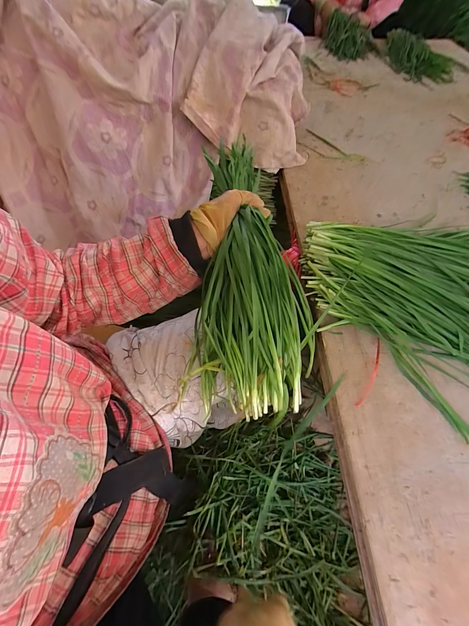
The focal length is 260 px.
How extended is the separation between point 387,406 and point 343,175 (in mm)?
540

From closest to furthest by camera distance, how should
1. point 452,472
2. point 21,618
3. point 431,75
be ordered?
1. point 21,618
2. point 452,472
3. point 431,75

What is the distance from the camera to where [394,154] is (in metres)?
0.69

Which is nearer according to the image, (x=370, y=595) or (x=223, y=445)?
(x=370, y=595)

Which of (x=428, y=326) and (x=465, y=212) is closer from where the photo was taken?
(x=428, y=326)

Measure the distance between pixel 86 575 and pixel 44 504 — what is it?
14.5cm

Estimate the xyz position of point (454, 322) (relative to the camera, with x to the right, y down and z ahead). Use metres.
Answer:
(0.321, 0.014, 0.380)

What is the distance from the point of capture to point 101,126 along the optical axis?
1.762ft

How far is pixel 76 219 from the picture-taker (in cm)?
65.1

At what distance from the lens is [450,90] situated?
885mm

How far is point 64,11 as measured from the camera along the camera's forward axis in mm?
534

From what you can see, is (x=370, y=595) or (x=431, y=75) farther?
(x=431, y=75)

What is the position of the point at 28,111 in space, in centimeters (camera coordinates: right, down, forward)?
(-44.5, -43.5, 56.3)

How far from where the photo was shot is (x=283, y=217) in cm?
76.9

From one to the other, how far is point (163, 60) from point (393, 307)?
65.1cm

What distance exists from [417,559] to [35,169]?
968 mm

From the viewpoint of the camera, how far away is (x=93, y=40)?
1.775 ft

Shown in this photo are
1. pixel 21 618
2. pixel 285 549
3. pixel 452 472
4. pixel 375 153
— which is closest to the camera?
pixel 21 618

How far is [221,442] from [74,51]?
85.9 centimetres

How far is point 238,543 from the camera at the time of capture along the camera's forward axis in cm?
47.7

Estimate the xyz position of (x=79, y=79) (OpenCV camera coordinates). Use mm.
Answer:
(-307, -463, 516)

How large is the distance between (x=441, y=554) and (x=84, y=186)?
2.759 ft

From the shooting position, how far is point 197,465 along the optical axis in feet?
1.86
